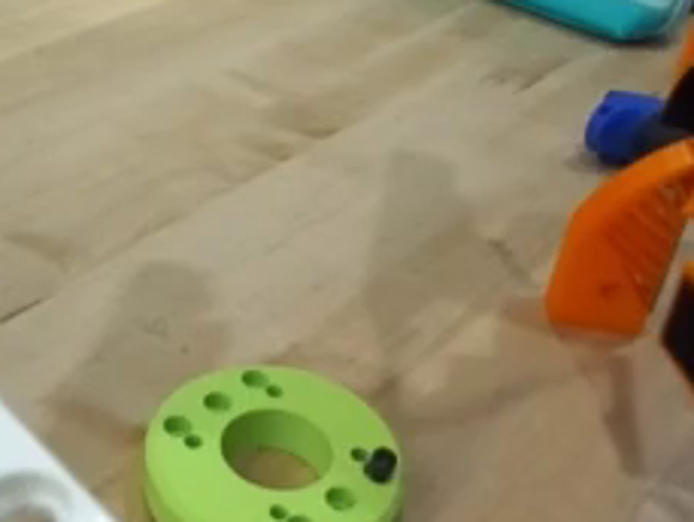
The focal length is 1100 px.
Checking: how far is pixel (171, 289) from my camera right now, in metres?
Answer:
0.477 metres
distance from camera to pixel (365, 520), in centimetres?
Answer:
36.1 centimetres
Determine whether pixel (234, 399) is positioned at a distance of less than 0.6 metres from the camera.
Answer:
yes
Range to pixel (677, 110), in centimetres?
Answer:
45.7 centimetres
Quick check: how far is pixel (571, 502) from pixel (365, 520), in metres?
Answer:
0.090 metres
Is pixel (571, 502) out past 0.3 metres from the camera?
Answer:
yes
